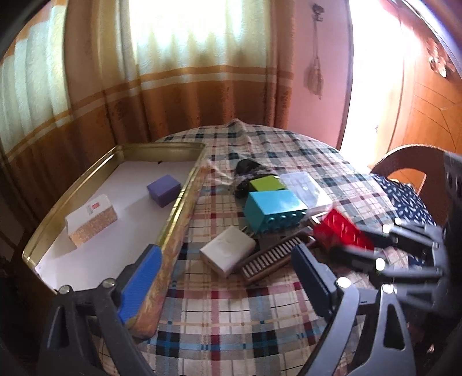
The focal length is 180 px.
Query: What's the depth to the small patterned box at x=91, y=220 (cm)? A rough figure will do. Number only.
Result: 18
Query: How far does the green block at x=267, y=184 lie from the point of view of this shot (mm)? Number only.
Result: 229
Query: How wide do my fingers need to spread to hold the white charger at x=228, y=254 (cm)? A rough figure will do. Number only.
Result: 5
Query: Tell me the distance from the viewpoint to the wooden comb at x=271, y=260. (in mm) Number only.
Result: 164
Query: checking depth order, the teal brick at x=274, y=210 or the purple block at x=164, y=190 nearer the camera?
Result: teal brick
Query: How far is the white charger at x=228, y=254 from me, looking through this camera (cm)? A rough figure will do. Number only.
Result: 16
